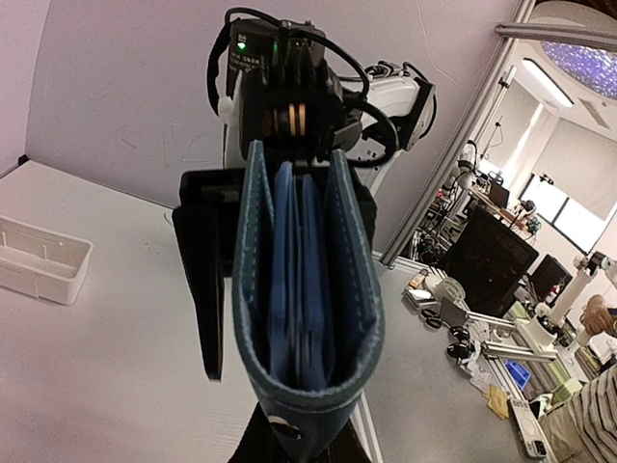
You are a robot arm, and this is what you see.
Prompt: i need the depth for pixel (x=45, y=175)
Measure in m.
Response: About 0.617 meters.

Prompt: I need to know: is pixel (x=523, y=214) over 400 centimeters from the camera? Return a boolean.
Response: False

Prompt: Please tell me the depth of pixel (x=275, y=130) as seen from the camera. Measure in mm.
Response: About 140 millimeters.

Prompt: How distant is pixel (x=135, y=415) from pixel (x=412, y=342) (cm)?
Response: About 56.5 centimeters.

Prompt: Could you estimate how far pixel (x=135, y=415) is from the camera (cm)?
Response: About 32.3 centimeters.

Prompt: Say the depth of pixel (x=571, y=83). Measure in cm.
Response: About 297.8 centimeters.

